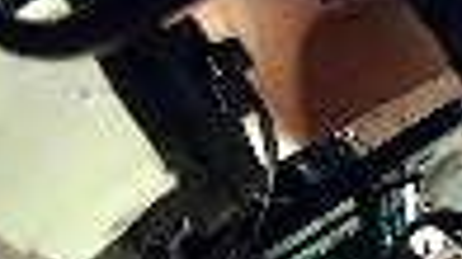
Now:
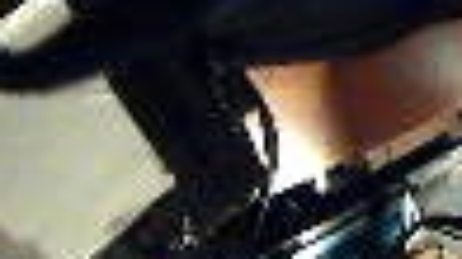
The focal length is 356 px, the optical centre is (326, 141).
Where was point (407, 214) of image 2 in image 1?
[410, 208]
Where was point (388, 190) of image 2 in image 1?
[384, 180]
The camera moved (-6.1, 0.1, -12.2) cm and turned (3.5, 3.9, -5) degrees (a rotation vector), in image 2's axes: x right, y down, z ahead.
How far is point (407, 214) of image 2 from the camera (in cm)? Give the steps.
Match in image 1: (410, 208)
Lens distortion: small
With the camera's turn undone = (410, 208) rotated by (-3.5, -3.9, 5) degrees = (379, 236)
Disparity in x = 379 - 407 = -28 px
Pixels from centre = 379 - 326 = 53 px
Depth = (focal length * move right - pixels from centre * move ahead) / disparity = (356 * (-6.1) - 53 * (-12.2)) / (-28) = (-2171.6 - (-646.6)) / (-28) = -1525 / (-28) = 54.5 cm
